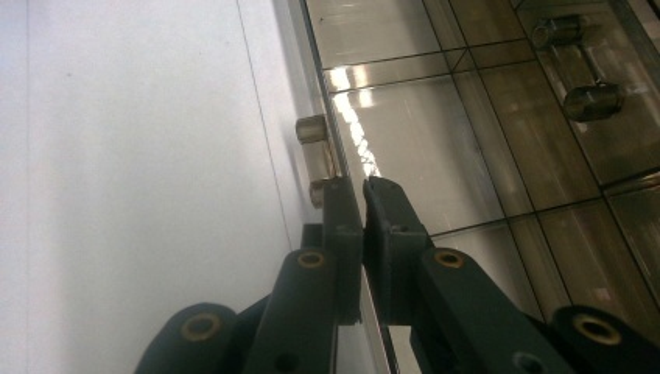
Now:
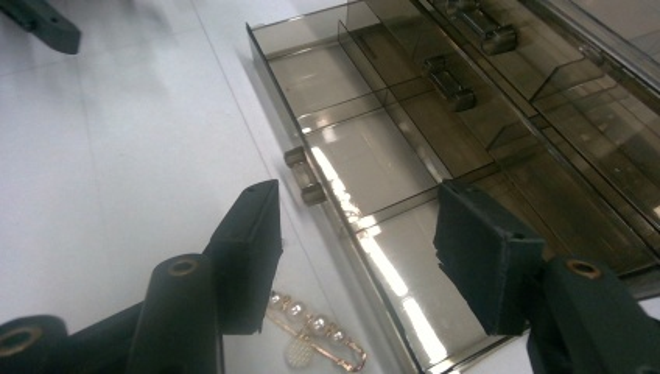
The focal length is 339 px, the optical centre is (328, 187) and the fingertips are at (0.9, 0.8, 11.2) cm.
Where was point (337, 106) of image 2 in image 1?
[383, 63]
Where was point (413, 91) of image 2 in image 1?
[501, 58]
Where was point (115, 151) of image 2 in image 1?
[61, 68]
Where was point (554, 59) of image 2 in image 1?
out of view
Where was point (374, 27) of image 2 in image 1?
out of view
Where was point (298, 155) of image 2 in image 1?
[317, 128]
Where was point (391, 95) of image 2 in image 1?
[468, 60]
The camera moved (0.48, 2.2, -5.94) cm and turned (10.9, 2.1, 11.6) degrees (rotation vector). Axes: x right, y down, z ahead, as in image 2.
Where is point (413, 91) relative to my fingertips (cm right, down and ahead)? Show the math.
In image 1: (501, 58)
Lens distortion: small
Without the rotation = (501, 58) rotated by (-10.9, -2.1, -11.6) degrees = (455, 101)
Disparity in x = 455 - 413 = 42 px
Pixels from centre = 455 - 328 = 127 px
Depth = (focal length * move right - pixels from centre * move ahead) / disparity = (339 * 0.48 - 127 * (-5.94)) / 42 = (162.72 - (-754.38)) / 42 = 917.1 / 42 = 21.8 cm
Right of the camera = (x - centre x) * depth / focal length = (413 - 328) * 21.8 / 339 = 5.5 cm
Down from the camera = (y - centre y) * depth / focal length = (91 - 187) * 21.8 / 339 = -6.2 cm
Offset = (right, down, depth) - fingertips = (5.5, -6.2, 21.8) - (0.9, 0.8, 11.2) = (4.6, -7.0, 10.6) cm
Would the fingertips close on that exact spot? no
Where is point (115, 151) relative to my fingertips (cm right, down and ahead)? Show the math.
In image 1: (61, 68)
Lens distortion: small
Without the rotation = (61, 68) rotated by (-10.9, -2.1, -11.6) degrees = (37, 190)
Disparity in x = 37 - 115 = -78 px
Pixels from centre = 37 - 328 = -291 px
Depth = (focal length * move right - pixels from centre * move ahead) / disparity = (339 * 0.48 - (-291) * (-5.94)) / (-78) = (162.72 - 1728.54) / (-78) = -1565.82 / (-78) = 20.1 cm
Right of the camera = (x - centre x) * depth / focal length = (115 - 328) * 20.1 / 339 = -12.6 cm
Down from the camera = (y - centre y) * depth / focal length = (151 - 187) * 20.1 / 339 = -2.1 cm
Offset = (right, down, depth) - fingertips = (-12.6, -2.1, 20.1) - (0.9, 0.8, 11.2) = (-13.5, -2.9, 8.9) cm
Would the fingertips close on that exact spot? no
